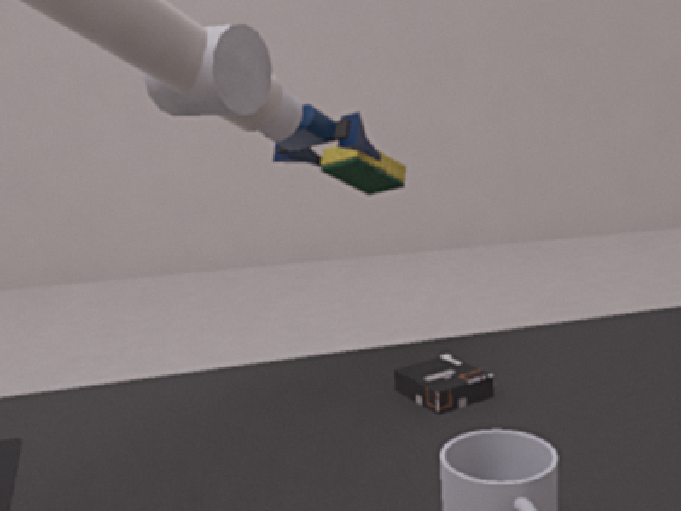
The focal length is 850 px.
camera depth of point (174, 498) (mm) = 750
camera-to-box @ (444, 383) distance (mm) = 894
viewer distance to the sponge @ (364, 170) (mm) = 955
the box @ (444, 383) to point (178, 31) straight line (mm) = 441
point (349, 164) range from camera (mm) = 945
